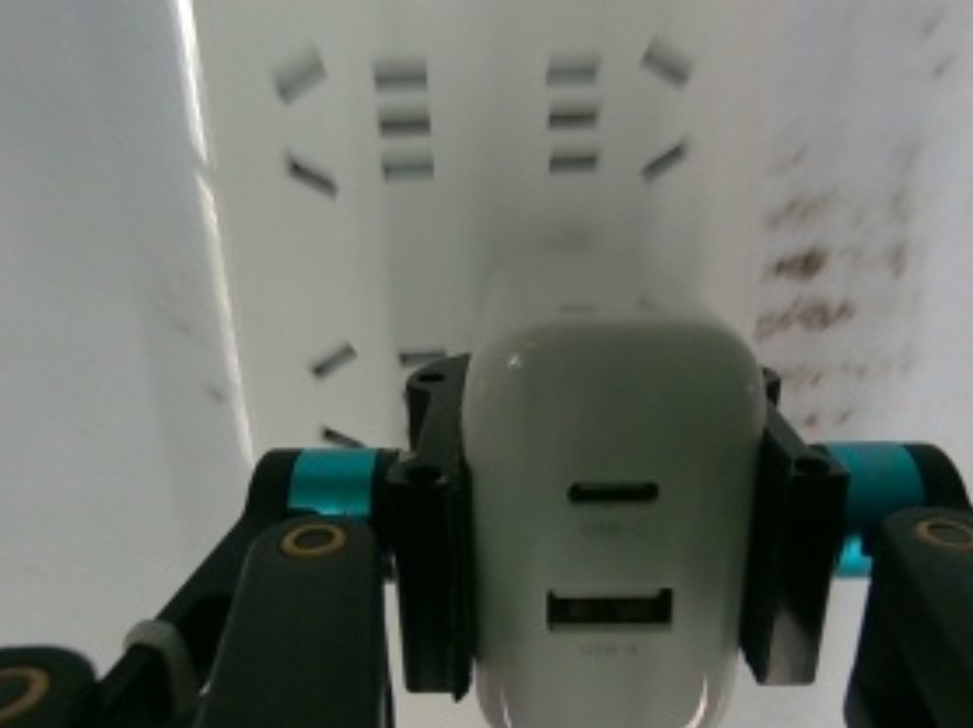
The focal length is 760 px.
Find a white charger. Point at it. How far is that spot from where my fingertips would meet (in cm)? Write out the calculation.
Where the fingertips would meet: at (570, 463), depth: about 11.2 cm
White charger: at (610, 411), depth: about 8.3 cm
Ahead = object depth - fingertip depth = 8.3 - 11.2 = -2.9 cm
Right of the fingertips: about 0.2 cm
Down from the fingertips: about -0.7 cm
Distance = sqrt(ahead^2 + right^2 + down^2) = sqrt((-2.9)^2 + 0.2^2 + (-0.7)^2) = 3.0 cm
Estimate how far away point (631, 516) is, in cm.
8.6
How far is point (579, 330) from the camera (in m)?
0.08
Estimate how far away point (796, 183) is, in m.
0.15
